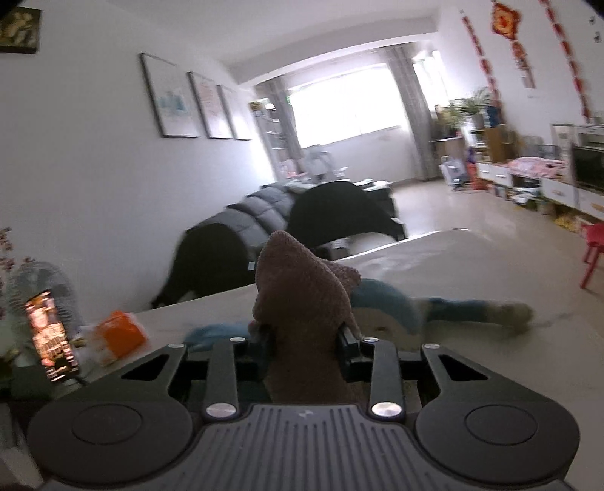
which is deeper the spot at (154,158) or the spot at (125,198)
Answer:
the spot at (154,158)
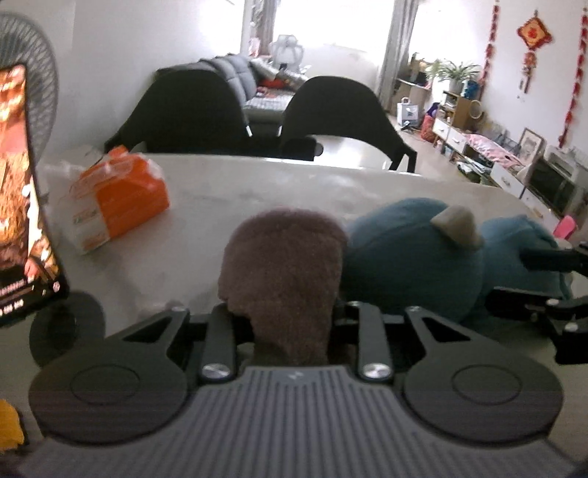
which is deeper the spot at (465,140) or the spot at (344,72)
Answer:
the spot at (344,72)
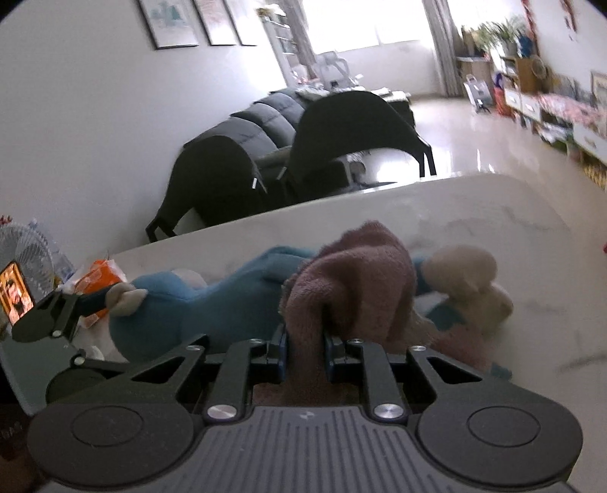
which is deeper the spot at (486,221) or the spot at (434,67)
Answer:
the spot at (434,67)
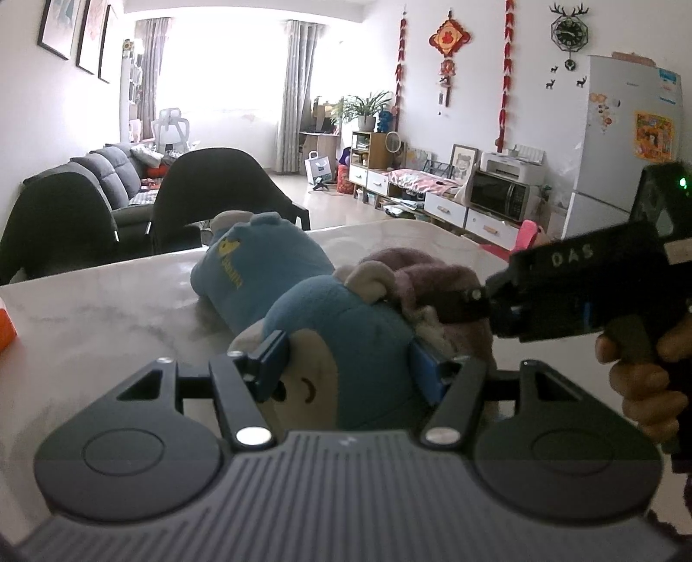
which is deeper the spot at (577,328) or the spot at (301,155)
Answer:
the spot at (301,155)
